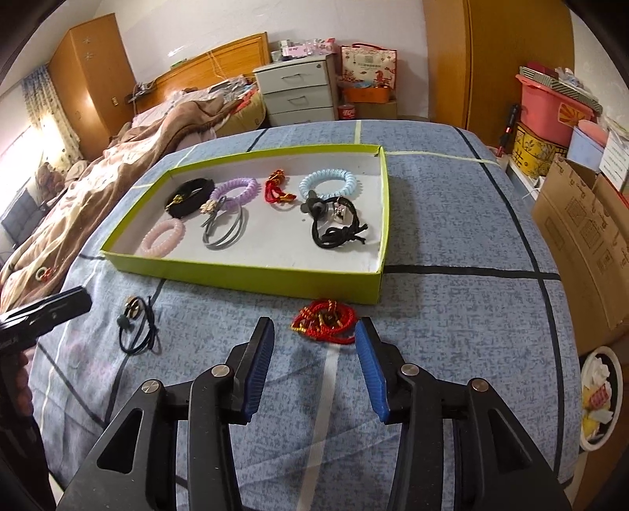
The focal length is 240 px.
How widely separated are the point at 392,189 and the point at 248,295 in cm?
15.4

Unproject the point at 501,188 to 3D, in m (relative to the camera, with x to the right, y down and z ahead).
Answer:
(0.194, -0.078, 0.185)

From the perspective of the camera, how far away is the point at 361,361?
0.103m

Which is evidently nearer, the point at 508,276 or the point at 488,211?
the point at 508,276

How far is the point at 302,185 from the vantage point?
21.4cm

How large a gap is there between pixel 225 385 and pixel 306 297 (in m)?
0.083

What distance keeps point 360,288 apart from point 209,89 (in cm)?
177.5

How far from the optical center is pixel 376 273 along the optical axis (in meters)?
0.115

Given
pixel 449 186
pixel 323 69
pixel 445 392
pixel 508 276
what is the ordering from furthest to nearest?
pixel 323 69, pixel 449 186, pixel 508 276, pixel 445 392

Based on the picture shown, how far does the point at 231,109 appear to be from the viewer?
0.974 m

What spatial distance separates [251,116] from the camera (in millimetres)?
1060

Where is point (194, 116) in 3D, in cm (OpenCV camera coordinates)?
(-48.9, -60.4, 77.2)

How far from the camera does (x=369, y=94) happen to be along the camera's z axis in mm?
1171

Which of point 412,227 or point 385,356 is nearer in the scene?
point 385,356

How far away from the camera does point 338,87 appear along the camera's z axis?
1.178 metres

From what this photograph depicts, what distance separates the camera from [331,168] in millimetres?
228

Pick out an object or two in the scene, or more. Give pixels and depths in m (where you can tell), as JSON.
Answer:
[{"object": "shallow lime-green cardboard tray", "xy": [275, 281], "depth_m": 0.138}, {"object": "small red knotted cord", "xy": [278, 192]}, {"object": "red braided bracelet", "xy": [324, 320]}, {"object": "blue checked worktop", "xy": [452, 315], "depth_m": 0.125}, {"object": "black bow tie-band", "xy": [338, 232]}]

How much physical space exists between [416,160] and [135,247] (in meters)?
0.331
